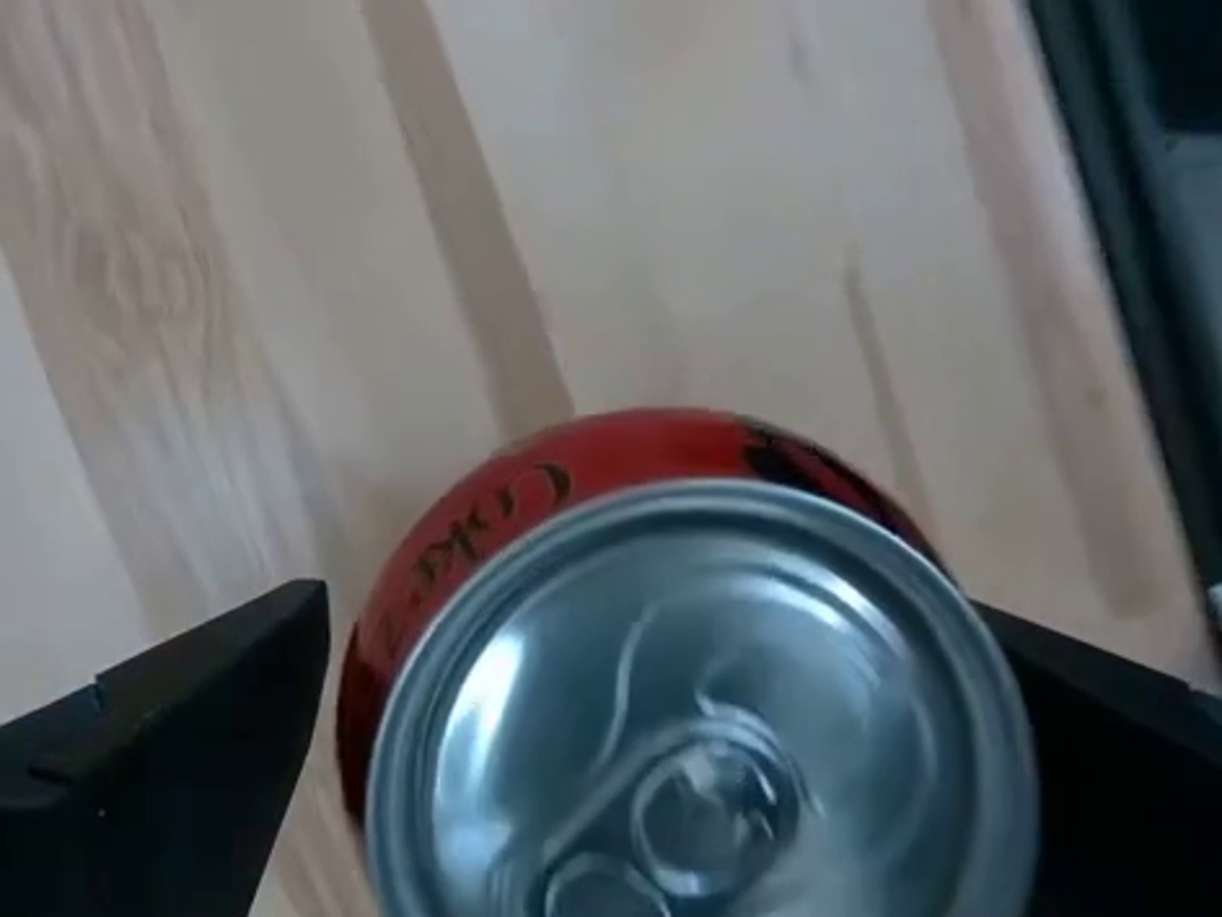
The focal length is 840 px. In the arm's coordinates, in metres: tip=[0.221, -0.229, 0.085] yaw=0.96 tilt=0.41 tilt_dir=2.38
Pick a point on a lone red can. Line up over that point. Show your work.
Lone red can: pixel (692, 687)
Where the gripper would land: (607, 623)
Error right in the picture: about 0.002 m
Error up in the picture: about -0.001 m
Picture right, in the arm's axes = (cos(yaw), sin(yaw)) = (cos(0.96), sin(0.96)) = (0.574, 0.819)
Picture up, in the arm's axes = (-sin(yaw), cos(yaw)) = (-0.819, 0.574)
Move = error right * picture right + error up * picture up = 0.002 * (0.574, 0.819) + (-0.001) * (-0.819, 0.574) = (0.002, 0.001) m
Target = tip + move = (0.221, -0.229) + (0.002, 0.001) = (0.223, -0.228) m
Distance to move = sqrt(0.002^2 + 0.001^2) = 0.002 m
Lined up before the move (within 0.02 m)? 0.002 < 0.02, so yes
